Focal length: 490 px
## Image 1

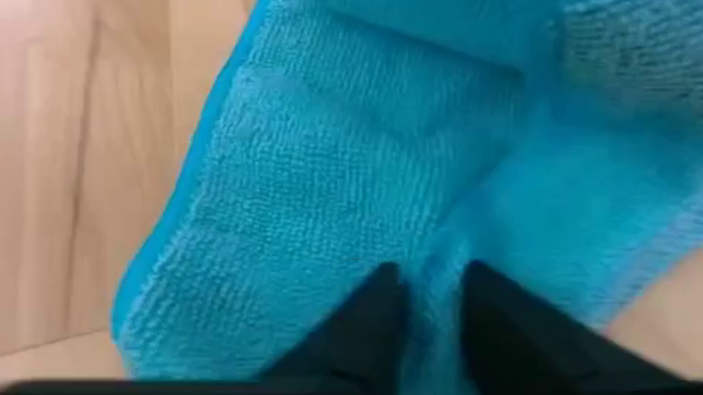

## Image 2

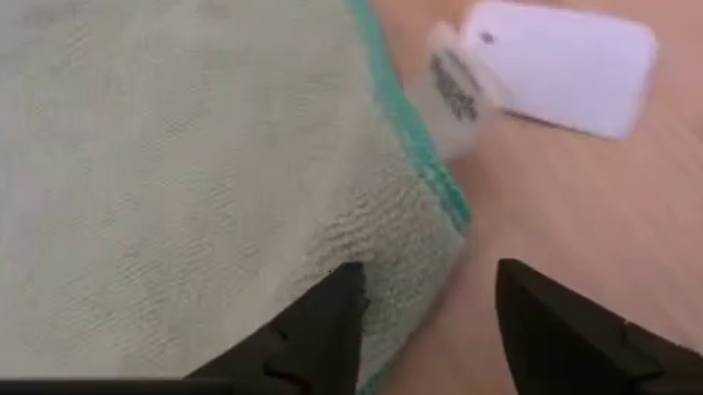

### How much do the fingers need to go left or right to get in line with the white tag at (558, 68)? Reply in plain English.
The left/right displacement of the white tag at (558, 68) relative to the tool tip is 3.9 cm to the right.

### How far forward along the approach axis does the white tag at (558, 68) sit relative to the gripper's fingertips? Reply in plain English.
The axial distance from the jaws to the white tag at (558, 68) is 4.3 cm.

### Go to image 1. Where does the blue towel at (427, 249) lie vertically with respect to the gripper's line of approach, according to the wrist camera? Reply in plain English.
Measured in the wrist cam image, the blue towel at (427, 249)'s vertical distance from the end effector's aim line is 0.6 cm up.

